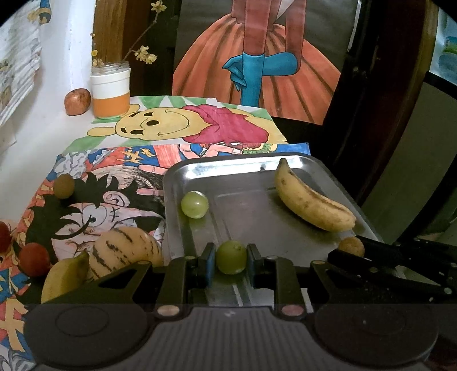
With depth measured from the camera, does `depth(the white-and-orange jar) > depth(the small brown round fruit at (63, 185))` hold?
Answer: yes
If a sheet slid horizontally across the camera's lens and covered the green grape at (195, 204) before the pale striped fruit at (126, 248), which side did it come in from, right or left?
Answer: right
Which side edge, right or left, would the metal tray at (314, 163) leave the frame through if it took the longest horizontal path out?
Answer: left
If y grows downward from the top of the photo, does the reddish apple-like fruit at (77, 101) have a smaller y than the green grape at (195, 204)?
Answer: yes
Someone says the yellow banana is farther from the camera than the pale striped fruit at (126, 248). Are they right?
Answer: yes
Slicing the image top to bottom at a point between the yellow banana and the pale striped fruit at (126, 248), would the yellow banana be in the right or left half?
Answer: right
